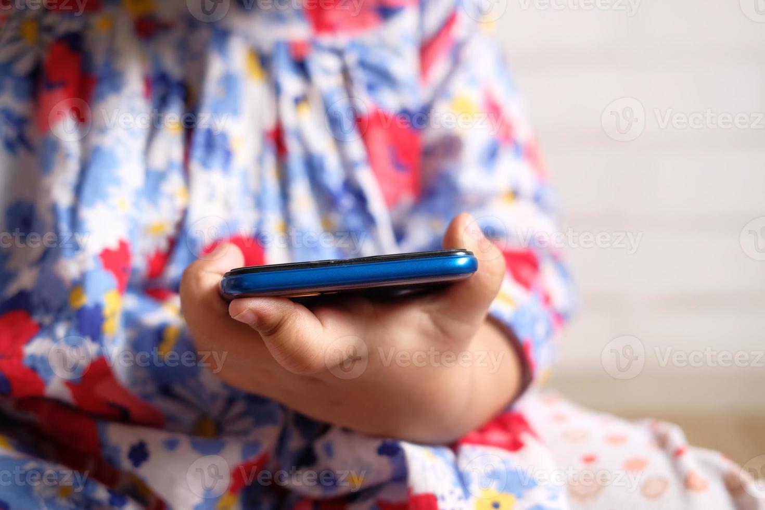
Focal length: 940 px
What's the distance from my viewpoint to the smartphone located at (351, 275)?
10.6 in.

